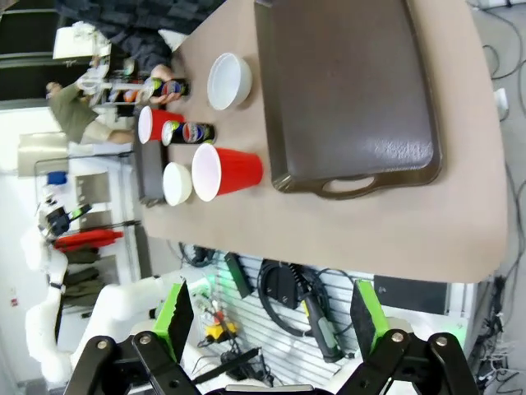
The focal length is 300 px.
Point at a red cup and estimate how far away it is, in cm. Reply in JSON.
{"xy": [222, 170], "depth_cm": 48.1}
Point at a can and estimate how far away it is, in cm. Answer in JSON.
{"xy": [176, 132], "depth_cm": 59.9}
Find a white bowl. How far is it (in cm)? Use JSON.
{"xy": [222, 96], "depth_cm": 60.4}
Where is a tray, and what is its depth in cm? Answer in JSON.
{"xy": [349, 110], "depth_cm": 39.9}
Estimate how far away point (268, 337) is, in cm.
85.8
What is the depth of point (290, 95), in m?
0.48
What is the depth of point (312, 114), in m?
0.45
